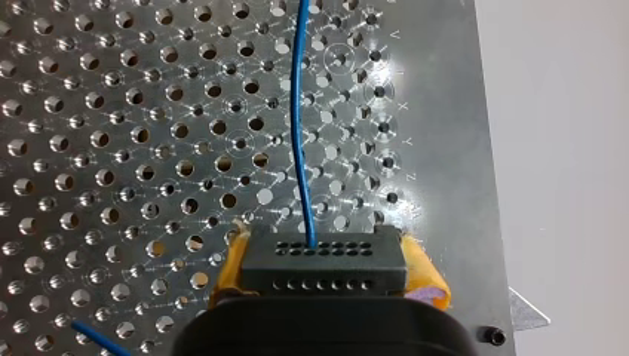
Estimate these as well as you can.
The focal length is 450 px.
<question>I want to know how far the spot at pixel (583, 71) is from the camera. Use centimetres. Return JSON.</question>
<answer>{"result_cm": 27.2}</answer>
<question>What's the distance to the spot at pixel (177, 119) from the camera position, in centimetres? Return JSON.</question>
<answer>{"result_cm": 23.6}</answer>
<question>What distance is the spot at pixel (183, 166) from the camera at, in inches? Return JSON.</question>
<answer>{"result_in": 9.4}</answer>
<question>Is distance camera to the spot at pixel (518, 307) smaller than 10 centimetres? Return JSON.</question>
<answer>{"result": false}</answer>
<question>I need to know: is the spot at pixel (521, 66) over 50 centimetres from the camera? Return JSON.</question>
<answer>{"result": false}</answer>
